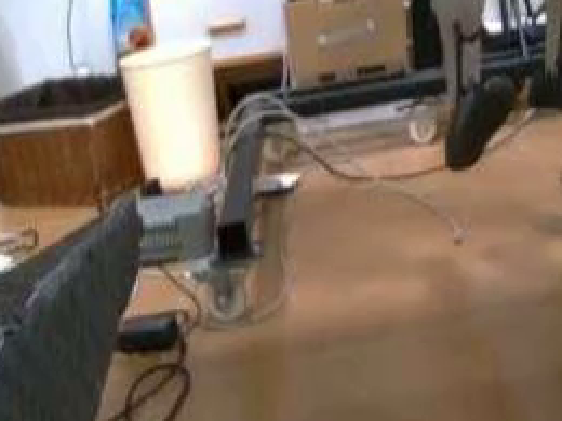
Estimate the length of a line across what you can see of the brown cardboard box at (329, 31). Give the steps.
Physical size ≈ 35.5 cm
Edges: (287, 38), (407, 20)
Apparent size = √((407 − 287)² + (38 − 20)²) = 121 px
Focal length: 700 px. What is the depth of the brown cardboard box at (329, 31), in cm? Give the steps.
Depth = focal length × physical size ÷ apparent size = 700 × 35.5 ÷ 121 = 205.4 cm
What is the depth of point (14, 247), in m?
1.678
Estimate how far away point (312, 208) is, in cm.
163.0
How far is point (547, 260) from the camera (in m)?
1.260
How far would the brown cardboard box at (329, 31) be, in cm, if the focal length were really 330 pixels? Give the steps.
Depth = focal length × physical size ÷ apparent size = 330 × 35.5 ÷ 121 = 96.8 cm
